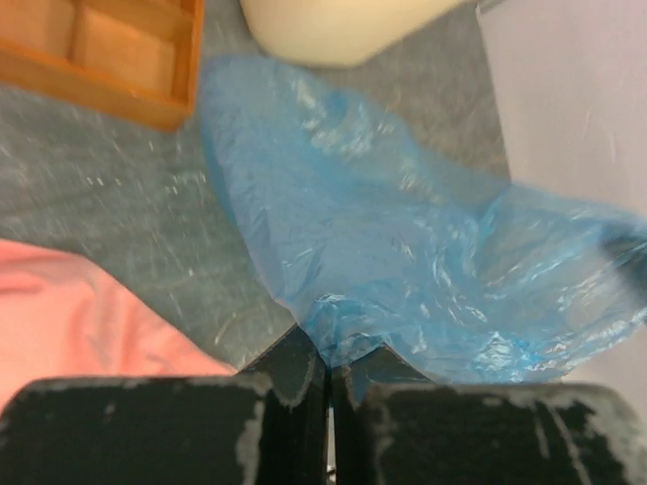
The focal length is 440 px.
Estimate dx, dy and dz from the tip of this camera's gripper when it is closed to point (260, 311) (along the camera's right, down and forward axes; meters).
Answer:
(-0.063, 0.048, 0.274)

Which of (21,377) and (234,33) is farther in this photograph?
(234,33)

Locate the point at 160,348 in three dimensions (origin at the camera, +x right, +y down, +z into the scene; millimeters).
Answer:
(-125, 81, 336)

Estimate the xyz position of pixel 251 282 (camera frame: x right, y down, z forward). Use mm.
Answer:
(-69, 38, 422)

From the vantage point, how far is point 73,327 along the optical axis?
0.980 feet

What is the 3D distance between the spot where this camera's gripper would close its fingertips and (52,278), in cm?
23.3

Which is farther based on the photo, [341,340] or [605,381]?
[605,381]

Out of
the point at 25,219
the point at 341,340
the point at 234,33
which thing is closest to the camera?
the point at 341,340

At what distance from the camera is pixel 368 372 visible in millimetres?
80

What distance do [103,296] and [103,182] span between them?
9.4 cm

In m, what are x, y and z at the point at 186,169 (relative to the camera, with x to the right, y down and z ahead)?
(-0.125, -0.067, 0.401)

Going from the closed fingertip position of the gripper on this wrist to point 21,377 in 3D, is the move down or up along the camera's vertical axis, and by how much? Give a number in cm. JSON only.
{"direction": "down", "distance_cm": 6.5}

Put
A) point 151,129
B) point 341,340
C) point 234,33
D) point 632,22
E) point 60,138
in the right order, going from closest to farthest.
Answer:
1. point 341,340
2. point 60,138
3. point 151,129
4. point 234,33
5. point 632,22

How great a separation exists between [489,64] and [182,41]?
2.133 ft

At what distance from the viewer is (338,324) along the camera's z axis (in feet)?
0.358

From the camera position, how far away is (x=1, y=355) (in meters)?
0.267

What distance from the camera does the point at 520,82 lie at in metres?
0.825

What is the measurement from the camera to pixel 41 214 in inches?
12.74

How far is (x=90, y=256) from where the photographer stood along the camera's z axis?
0.338 m

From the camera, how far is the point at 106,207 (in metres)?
0.352

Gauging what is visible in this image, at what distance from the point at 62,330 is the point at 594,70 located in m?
0.849

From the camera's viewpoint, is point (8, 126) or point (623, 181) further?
point (623, 181)

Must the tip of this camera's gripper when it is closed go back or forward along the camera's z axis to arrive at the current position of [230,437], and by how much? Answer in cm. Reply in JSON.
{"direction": "back", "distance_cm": 11.9}

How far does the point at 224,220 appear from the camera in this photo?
1.370 ft

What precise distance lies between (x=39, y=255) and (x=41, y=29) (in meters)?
0.177

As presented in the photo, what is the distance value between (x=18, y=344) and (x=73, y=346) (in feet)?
0.105

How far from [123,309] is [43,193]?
0.340ft
